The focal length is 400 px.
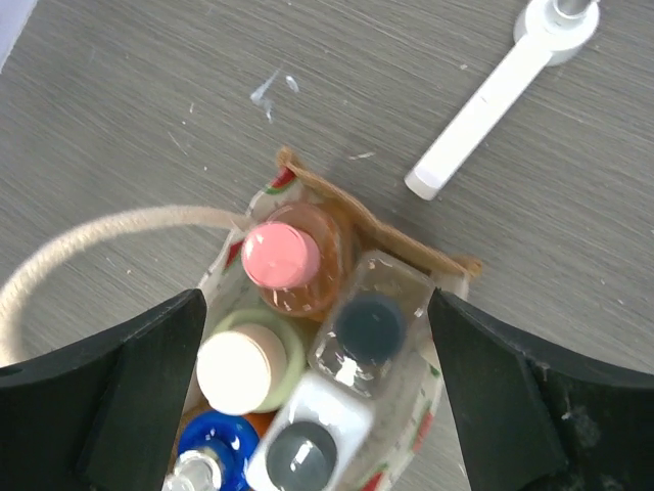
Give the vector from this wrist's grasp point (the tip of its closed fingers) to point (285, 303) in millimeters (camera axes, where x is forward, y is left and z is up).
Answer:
(65, 17, -10)

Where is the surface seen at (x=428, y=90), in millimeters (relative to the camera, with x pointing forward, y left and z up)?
(374, -100, 149)

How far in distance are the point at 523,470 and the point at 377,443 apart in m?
0.207

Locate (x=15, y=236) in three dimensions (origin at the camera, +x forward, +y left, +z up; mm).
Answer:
(453, 349, 15)

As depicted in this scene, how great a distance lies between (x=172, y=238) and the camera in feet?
1.362

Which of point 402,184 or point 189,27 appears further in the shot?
point 189,27

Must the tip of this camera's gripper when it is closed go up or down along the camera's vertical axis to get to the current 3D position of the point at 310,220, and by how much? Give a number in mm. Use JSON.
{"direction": "up", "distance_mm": 34}

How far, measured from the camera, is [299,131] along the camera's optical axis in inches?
15.55

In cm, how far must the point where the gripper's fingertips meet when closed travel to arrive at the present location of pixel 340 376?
8.3

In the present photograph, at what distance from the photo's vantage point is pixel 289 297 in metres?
0.212

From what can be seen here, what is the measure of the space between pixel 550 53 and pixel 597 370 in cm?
35.1

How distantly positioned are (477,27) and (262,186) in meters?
0.251

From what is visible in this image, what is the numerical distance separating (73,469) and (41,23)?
56.7 cm

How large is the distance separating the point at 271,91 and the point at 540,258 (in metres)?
0.298

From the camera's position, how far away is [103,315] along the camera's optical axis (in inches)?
16.79

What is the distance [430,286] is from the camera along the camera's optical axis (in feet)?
0.685

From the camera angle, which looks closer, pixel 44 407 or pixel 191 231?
pixel 44 407

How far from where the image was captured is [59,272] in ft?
1.442

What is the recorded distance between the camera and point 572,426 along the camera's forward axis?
2.48 inches

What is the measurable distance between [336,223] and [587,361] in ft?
0.515

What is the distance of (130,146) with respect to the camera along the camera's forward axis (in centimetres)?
43.0

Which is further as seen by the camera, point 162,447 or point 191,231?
point 191,231

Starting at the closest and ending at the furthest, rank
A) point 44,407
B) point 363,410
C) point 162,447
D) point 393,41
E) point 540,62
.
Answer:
1. point 44,407
2. point 162,447
3. point 363,410
4. point 540,62
5. point 393,41

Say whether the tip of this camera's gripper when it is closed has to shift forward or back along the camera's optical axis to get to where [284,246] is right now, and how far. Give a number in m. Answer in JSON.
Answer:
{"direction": "forward", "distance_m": 0.031}

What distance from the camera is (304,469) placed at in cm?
19.6

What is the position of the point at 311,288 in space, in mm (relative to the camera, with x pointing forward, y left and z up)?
(210, 5, -20)

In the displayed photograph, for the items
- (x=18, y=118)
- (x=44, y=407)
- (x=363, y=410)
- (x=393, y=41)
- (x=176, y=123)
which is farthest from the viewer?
(x=18, y=118)
